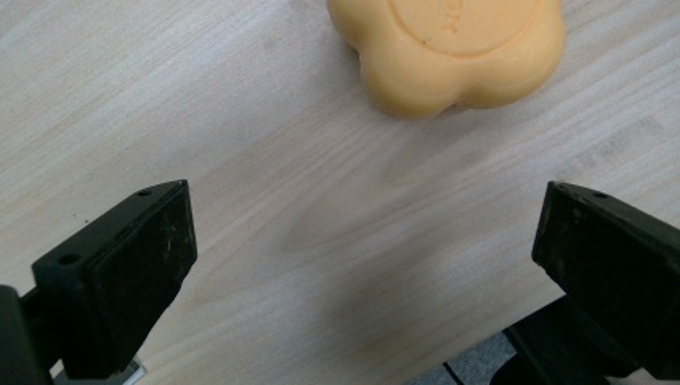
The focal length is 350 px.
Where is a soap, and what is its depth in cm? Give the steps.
Pixel: (454, 52)
Edge pixels: (360, 58), (560, 58)
Apparent size = 560 - 360 = 200 px
Physical size ~ 5.1 cm
Distance = focal length * physical size / apparent size = 350 * 5.1 / 200 = 8.9 cm
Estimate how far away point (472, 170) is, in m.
0.123
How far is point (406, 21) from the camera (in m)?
0.084
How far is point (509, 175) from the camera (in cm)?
12.3
